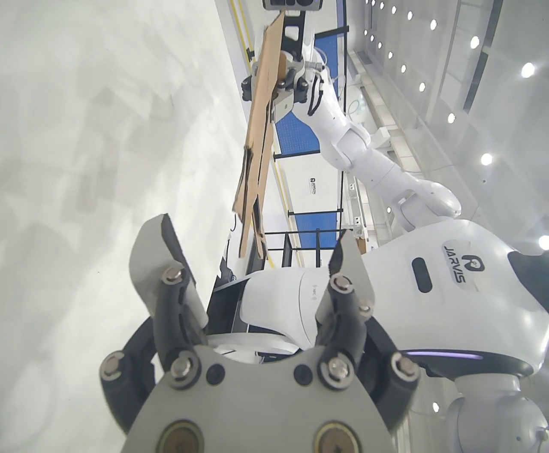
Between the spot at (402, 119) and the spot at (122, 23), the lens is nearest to the spot at (122, 23).
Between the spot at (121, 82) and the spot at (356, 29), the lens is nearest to the spot at (121, 82).
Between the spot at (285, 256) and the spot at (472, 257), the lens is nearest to the spot at (472, 257).
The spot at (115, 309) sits 21.7 centimeters from the camera.
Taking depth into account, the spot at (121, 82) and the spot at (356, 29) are 745.9 centimeters apart.
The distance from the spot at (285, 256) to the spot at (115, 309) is 207.0 centimeters.
